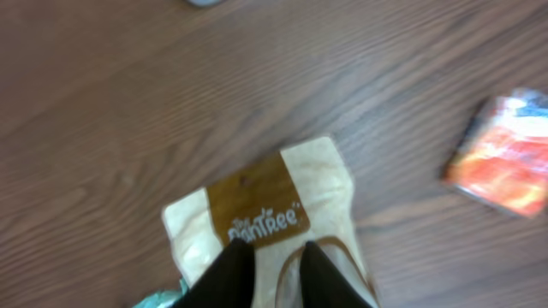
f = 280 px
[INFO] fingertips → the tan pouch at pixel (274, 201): 113 mm
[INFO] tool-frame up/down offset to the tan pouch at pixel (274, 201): 50 mm down
